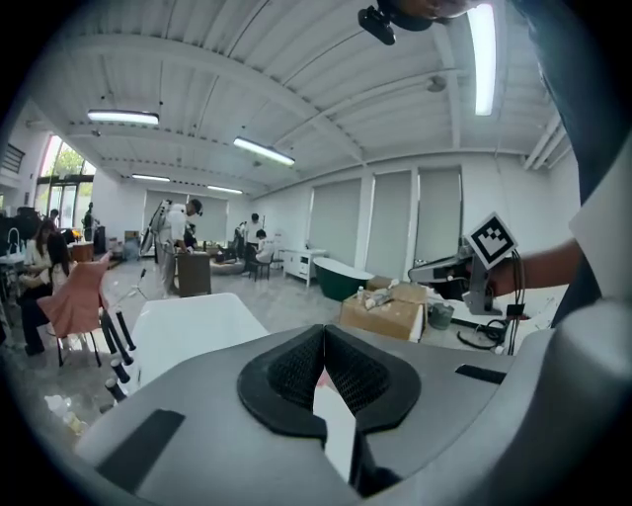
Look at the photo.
What distance separates the spot at pixel (218, 290) from the camera in centimeters? Answer in a sentence.
=> The spot at pixel (218, 290) sits about 251 cm away.
what is distance of the spot at pixel (212, 128) to the camera
Use centimeters. Tell me briefly.
=> About 183 cm from the camera.
Depth to the spot at pixel (357, 303), please. Use centimeters. Tell me briefly.
=> Maybe 153 cm.
Give me the direct distance from the spot at pixel (218, 290) to the spot at pixel (186, 274). Use centimeters. Tell me briefly.
=> approx 92 cm
Estimate the distance between the camera and the spot at pixel (395, 327). Use centimeters. Tell me briefly.
=> Close to 117 cm.
Is the distance from the camera to the spot at pixel (402, 261) smaller than the distance from the camera to the spot at pixel (186, 274)?
=> No
